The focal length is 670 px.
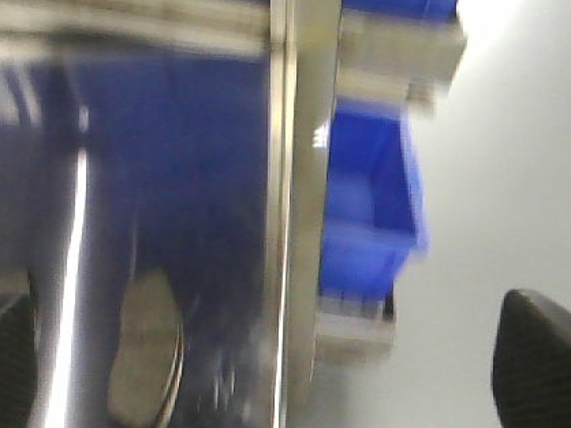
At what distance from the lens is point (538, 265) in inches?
60.66

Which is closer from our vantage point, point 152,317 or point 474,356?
point 152,317

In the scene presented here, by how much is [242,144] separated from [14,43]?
0.850ft

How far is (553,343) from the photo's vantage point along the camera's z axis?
0.337 feet

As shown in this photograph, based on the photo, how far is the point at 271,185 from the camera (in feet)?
1.593

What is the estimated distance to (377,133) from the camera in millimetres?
1263

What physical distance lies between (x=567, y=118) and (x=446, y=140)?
0.382 m

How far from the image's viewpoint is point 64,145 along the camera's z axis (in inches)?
19.99

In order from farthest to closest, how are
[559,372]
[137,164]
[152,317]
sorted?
[137,164] > [152,317] > [559,372]

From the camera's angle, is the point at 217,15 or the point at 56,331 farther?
the point at 217,15

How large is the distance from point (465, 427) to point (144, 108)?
3.091ft

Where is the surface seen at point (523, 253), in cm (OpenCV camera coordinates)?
(54.1, 8.9, 156.5)

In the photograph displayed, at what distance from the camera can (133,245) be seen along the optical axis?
0.438 metres

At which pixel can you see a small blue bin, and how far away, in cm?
(377, 194), 128.3 cm

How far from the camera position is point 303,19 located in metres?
0.594

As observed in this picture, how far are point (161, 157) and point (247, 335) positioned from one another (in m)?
0.171

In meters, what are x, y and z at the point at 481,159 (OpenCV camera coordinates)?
(0.518, -0.145, 1.800)

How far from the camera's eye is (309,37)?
0.606 m
